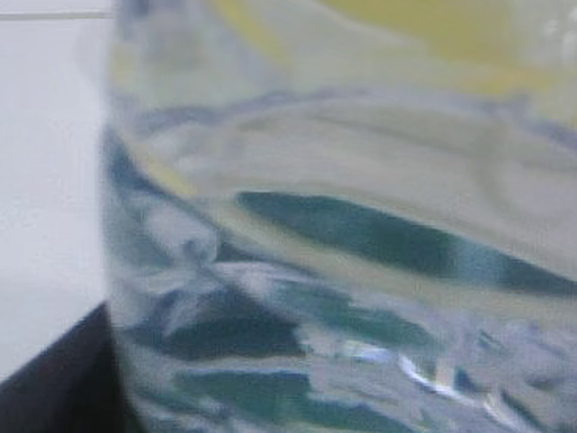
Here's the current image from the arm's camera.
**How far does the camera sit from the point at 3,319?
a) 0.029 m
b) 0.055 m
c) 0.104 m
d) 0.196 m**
d

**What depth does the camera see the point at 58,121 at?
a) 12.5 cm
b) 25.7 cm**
b

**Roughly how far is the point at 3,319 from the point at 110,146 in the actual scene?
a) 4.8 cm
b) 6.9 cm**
b

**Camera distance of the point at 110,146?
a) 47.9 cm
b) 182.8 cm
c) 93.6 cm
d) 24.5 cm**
d

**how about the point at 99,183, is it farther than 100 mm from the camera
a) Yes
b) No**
a

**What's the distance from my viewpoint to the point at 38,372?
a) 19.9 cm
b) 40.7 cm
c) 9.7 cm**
c

